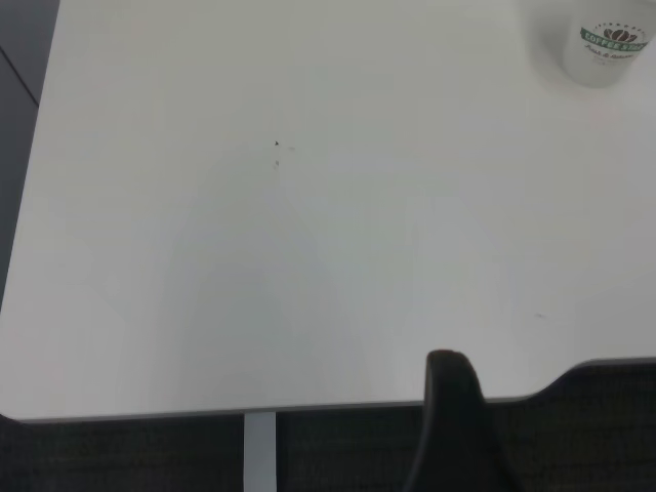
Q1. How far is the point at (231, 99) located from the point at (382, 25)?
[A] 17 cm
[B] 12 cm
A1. A

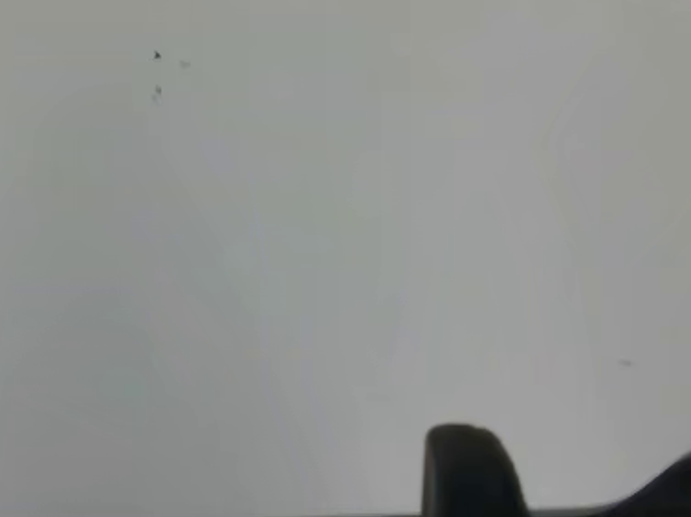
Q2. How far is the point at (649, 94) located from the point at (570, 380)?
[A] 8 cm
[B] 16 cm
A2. B

